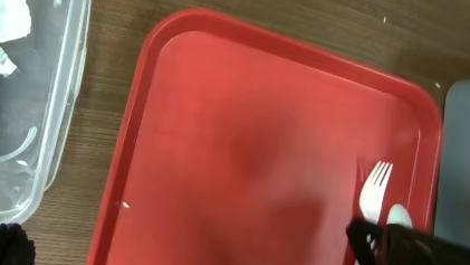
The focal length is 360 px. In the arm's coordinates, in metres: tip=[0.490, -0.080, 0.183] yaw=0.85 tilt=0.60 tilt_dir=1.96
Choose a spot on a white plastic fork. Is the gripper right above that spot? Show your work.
White plastic fork: at (377, 180)
Where the gripper would land: (132, 176)
Error right in the image ≈ 0.228 m
Error up in the image ≈ -0.008 m
Image right, in the arm's axes = (cos(yaw), sin(yaw)) = (cos(0.85), sin(0.85)) = (0.660, 0.751)
Image up, in the arm's axes = (-sin(yaw), cos(yaw)) = (-0.751, 0.660)
Move = error right · image right + error up · image up = 0.228 · (0.660, 0.751) + (-0.008) · (-0.751, 0.660) = (0.156, 0.166) m
Target = tip + move = (0.490, -0.080) + (0.156, 0.166) = (0.646, 0.086) m
Distance to move = √(0.156² + 0.166²) = 0.228 m
Lined up (within 0.02 m)? 0.228 ≥ 0.02, so no
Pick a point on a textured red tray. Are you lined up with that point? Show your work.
Textured red tray: at (266, 121)
Where the gripper would land: (132, 176)
Error right in the image ≈ 0.112 m
Error up in the image ≈ 0.045 m
Image right, in the arm's axes = (cos(yaw), sin(yaw)) = (cos(0.85), sin(0.85)) = (0.660, 0.751)
Image up, in the arm's axes = (-sin(yaw), cos(yaw)) = (-0.751, 0.660)
Move = error right · image right + error up · image up = 0.112 · (0.660, 0.751) + 0.045 · (-0.751, 0.660) = (0.040, 0.114) m
Target = tip + move = (0.490, -0.080) + (0.040, 0.114) = (0.530, 0.034) m
Distance to move = √(0.040² + 0.114²) = 0.121 m
Lined up (within 0.02 m)? 0.121 ≥ 0.02, so no
